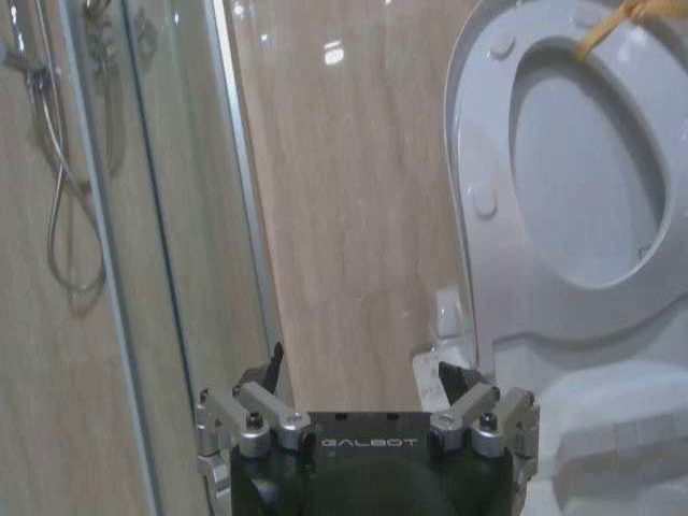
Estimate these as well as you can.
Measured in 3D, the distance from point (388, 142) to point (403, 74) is 13.0 centimetres.
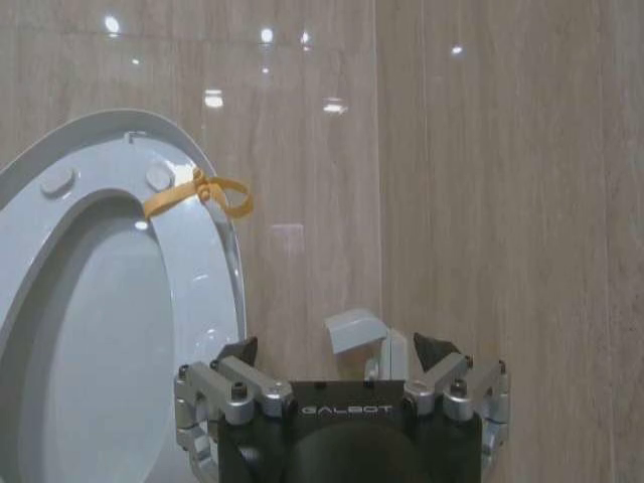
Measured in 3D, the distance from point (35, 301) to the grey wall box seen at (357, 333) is 47.8 centimetres.
